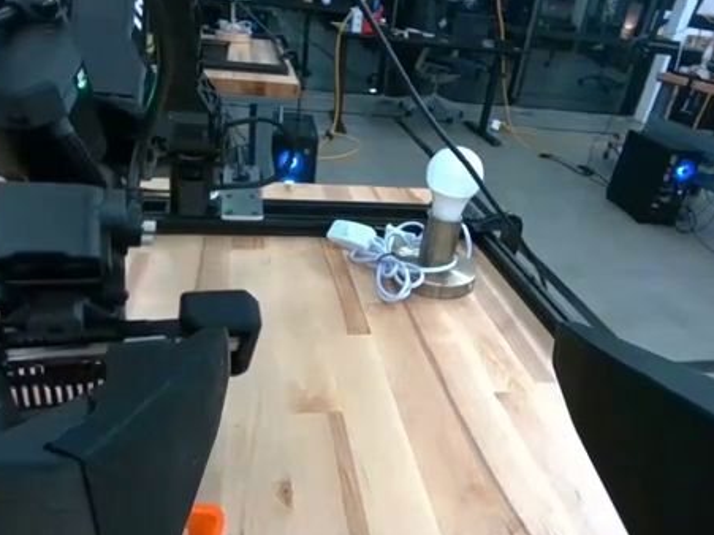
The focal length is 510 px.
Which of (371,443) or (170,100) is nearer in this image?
(371,443)

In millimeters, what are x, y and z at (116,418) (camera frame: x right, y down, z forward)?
(-32, 20, 67)

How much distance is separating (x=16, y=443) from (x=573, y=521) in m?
0.360

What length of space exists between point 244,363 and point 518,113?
194.99 inches

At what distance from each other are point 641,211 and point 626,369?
3.800 meters

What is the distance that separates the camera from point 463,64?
4431 millimetres

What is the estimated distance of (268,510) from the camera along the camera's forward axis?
0.317 meters

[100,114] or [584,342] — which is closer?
[584,342]

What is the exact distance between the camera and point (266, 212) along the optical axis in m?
0.676

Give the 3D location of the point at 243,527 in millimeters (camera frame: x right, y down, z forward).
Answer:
(-68, 155, 305)

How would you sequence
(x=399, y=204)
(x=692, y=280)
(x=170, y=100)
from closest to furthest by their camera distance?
1. (x=170, y=100)
2. (x=399, y=204)
3. (x=692, y=280)

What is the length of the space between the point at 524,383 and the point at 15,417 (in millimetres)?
375

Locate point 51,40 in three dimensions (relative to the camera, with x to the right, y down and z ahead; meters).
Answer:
(-0.139, -0.103, 0.233)

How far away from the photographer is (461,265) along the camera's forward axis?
60.5 cm

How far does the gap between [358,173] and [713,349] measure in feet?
6.907

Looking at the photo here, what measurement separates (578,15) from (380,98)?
1.746 metres

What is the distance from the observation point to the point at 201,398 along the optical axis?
3.58 inches

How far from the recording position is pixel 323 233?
657 millimetres

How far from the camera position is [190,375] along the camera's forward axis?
0.086m

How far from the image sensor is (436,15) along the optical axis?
3977 millimetres

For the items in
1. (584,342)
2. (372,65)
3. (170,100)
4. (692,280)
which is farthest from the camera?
(372,65)

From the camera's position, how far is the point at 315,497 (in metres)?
0.329

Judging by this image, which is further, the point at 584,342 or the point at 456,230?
the point at 456,230
